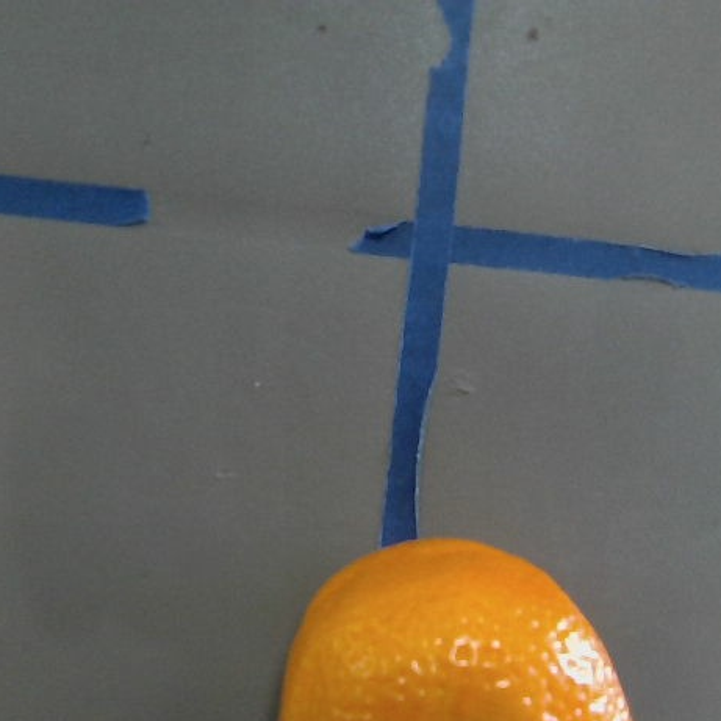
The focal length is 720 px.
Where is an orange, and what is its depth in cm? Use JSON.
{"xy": [437, 645], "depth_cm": 13.3}
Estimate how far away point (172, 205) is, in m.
0.183
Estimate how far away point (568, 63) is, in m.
0.189
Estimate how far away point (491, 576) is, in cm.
14.6
